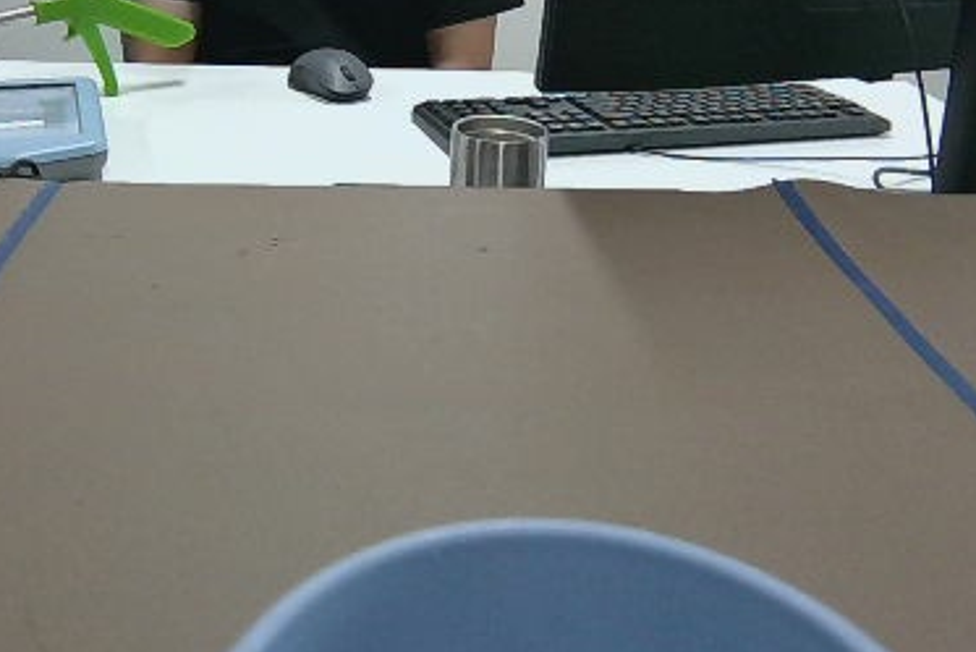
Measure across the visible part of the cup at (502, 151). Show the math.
Physical span ~ 5.6 cm
Opposite edges: (448, 151), (545, 151)
Span in the image = 545 - 448 = 97 px
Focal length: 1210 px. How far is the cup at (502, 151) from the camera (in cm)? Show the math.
Distance from the camera = focal length * physical span / span in the image = 1210 * 5.6 / 97 = 69.9 cm
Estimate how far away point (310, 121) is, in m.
1.121
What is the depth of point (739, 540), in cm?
37.0
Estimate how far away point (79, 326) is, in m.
0.490
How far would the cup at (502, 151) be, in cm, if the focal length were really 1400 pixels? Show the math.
Distance from the camera = focal length * physical span / span in the image = 1400 * 5.6 / 97 = 80.8 cm
